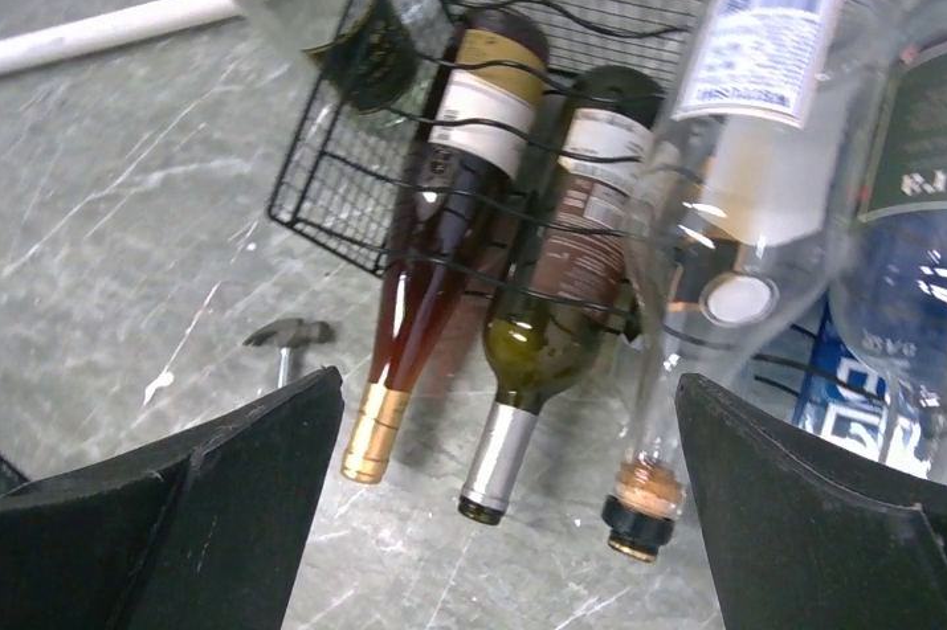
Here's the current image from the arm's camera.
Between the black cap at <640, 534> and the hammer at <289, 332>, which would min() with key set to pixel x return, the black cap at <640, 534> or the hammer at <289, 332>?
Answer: the hammer
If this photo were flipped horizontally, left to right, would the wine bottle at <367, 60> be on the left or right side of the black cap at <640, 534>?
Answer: right
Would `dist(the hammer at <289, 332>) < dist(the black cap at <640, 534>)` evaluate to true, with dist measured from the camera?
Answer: no
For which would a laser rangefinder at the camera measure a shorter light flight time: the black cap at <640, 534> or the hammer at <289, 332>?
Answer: the black cap
